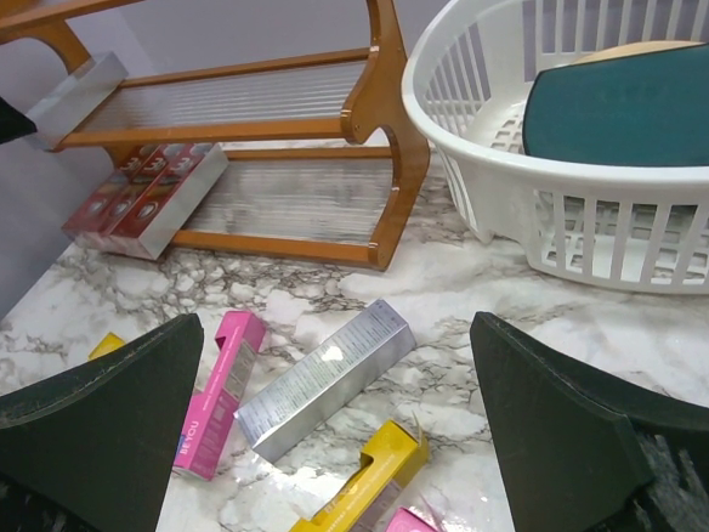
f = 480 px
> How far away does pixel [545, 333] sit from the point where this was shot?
Around 16.3 in
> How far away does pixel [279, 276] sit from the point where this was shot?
Around 22.1 in
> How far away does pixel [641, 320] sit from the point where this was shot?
Around 15.5 in
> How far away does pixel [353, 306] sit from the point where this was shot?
Around 19.6 in
